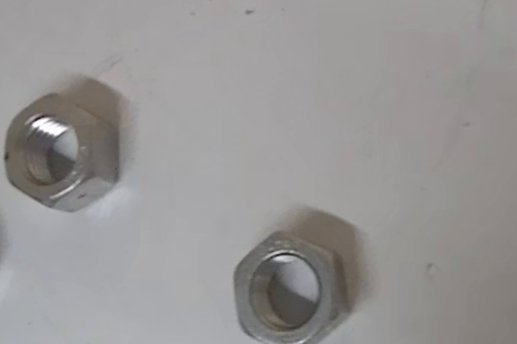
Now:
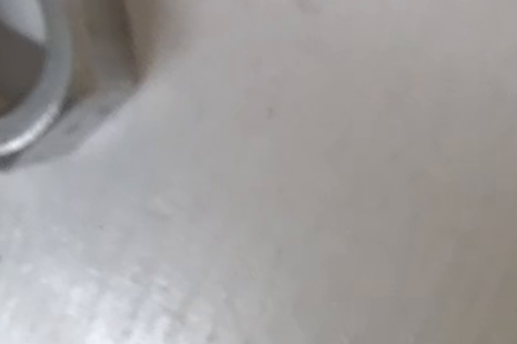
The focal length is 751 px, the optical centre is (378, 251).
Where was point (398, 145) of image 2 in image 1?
[475, 342]
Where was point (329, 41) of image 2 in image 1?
[440, 293]
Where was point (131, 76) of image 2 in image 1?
[347, 311]
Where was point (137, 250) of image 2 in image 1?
out of view
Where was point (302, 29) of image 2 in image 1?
[428, 288]
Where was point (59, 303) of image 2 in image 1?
out of view
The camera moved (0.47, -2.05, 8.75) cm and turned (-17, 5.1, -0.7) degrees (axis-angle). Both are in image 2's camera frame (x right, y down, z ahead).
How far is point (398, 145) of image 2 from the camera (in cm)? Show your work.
Same point in image 1: (475, 342)
Lens distortion: small, but non-square pixels can throw off triangulation
Depth: about 8.4 cm
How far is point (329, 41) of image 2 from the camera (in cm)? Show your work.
Same point in image 1: (440, 293)
Lens distortion: small, but non-square pixels can throw off triangulation
Depth: about 8.2 cm
